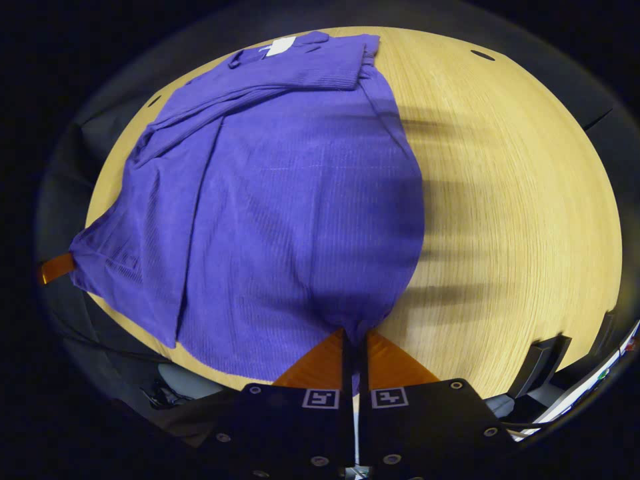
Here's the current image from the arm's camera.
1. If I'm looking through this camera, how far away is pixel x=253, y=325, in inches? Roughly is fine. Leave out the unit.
6
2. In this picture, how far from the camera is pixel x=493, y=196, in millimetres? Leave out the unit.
120
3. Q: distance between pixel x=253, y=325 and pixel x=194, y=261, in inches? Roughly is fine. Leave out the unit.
3
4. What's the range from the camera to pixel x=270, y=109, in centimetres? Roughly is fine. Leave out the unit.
17
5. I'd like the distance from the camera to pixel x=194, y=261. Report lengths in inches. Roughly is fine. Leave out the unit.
6
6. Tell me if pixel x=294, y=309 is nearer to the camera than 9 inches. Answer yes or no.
Yes.
